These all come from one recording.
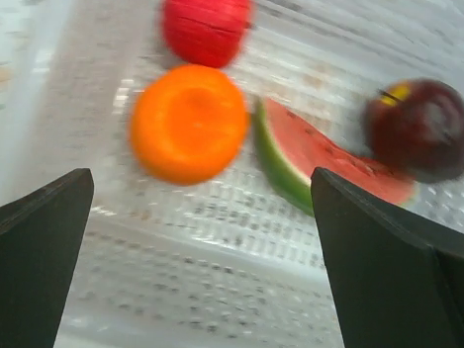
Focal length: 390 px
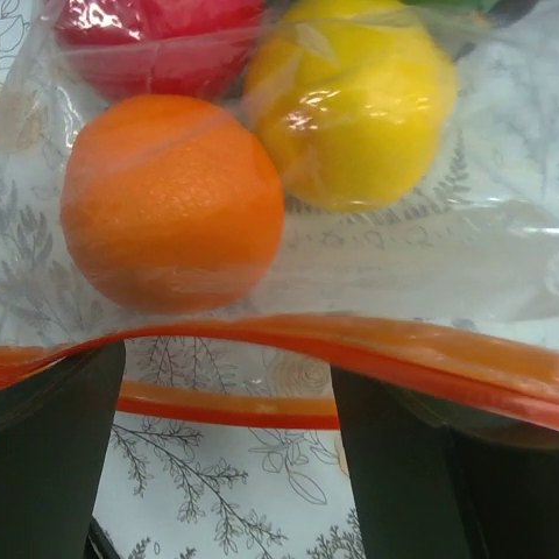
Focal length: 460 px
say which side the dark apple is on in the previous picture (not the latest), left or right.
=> right
